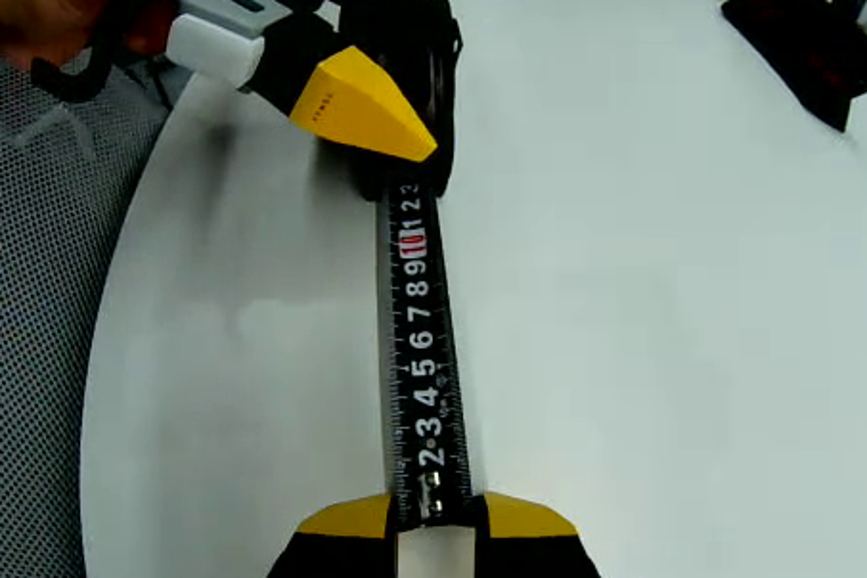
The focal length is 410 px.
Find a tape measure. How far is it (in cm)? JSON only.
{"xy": [429, 467], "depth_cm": 10.9}
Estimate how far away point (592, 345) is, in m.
0.149
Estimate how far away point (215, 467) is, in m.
0.128
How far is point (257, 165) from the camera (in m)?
0.195
